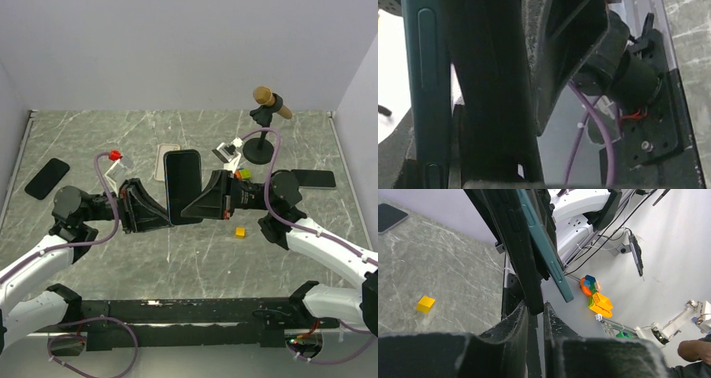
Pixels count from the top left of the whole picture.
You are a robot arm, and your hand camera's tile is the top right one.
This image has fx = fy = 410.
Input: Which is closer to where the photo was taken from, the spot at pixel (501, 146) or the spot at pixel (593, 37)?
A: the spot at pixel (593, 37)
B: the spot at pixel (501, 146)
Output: B
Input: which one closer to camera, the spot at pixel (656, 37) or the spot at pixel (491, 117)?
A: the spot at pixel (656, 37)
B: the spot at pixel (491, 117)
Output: B
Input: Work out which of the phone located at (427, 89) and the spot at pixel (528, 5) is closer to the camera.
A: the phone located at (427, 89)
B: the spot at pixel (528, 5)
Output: A
